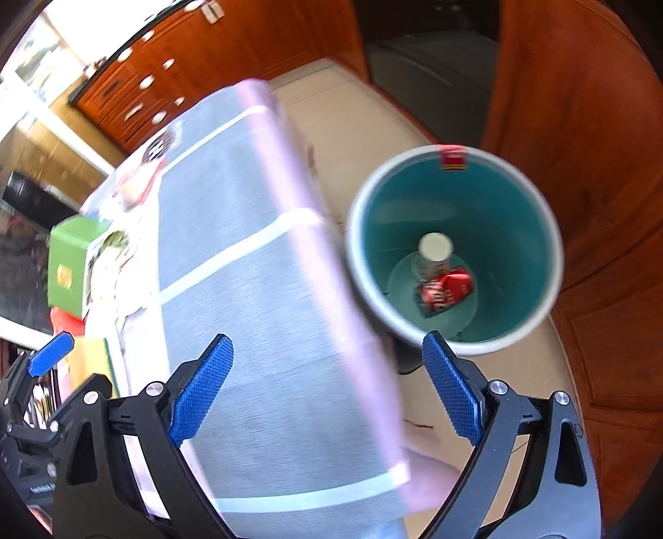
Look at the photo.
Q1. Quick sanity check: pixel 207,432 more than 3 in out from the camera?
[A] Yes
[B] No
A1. A

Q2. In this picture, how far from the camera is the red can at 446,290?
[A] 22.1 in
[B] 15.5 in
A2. B

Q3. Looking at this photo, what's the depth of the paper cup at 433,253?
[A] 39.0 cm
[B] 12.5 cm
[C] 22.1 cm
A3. A

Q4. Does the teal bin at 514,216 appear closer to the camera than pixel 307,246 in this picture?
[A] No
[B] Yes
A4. A

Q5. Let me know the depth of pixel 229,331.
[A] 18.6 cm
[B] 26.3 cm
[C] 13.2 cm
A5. A

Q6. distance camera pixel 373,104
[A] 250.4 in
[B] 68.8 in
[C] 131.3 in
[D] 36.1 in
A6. D

